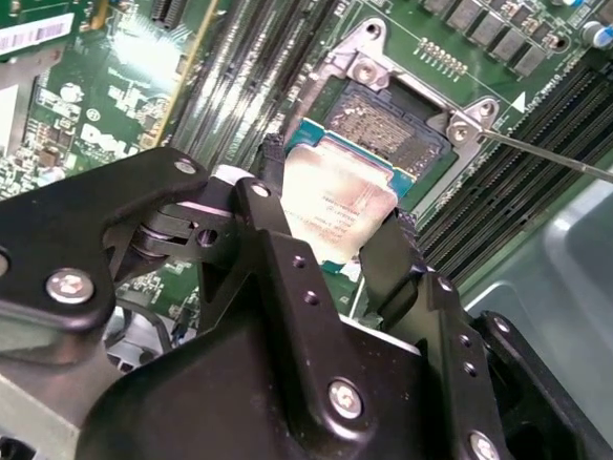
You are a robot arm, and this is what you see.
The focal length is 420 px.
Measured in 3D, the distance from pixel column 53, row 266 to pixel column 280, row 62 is 122 millimetres.
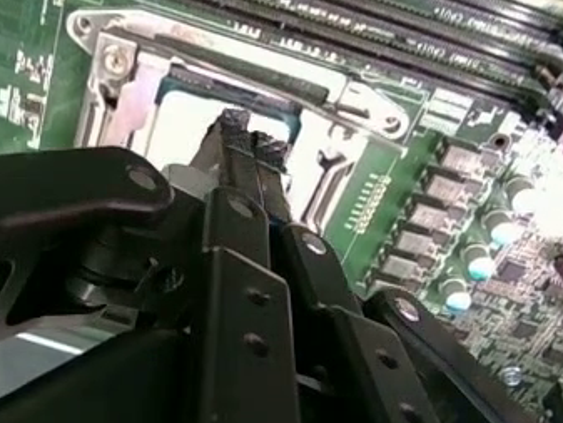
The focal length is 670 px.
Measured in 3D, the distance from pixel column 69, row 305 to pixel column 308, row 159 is 110 millimetres.
